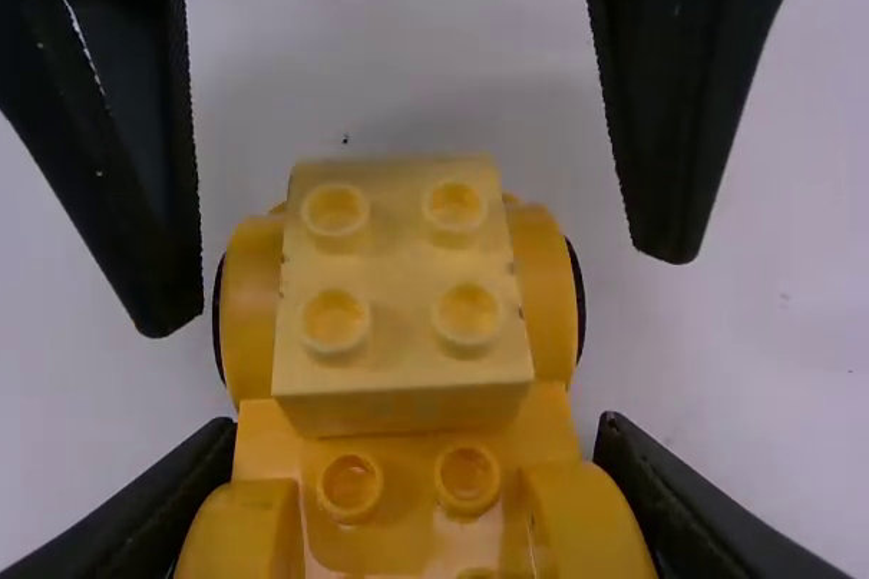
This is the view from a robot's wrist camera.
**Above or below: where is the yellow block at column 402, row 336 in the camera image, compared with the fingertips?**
above

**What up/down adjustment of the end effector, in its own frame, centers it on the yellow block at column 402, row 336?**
3.0 centimetres up

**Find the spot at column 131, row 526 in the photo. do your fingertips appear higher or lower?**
higher

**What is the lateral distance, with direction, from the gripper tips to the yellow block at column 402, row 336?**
0.2 centimetres to the left

